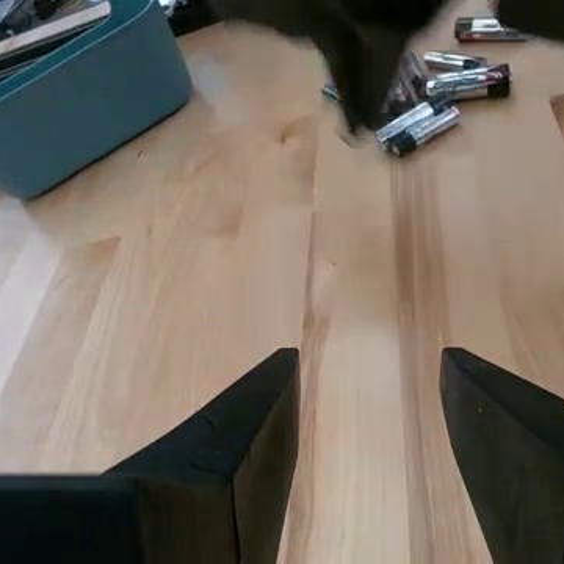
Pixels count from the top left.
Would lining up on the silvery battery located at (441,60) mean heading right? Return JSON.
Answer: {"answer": true}
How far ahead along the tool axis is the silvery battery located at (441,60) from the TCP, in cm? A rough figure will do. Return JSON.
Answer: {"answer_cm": 27}
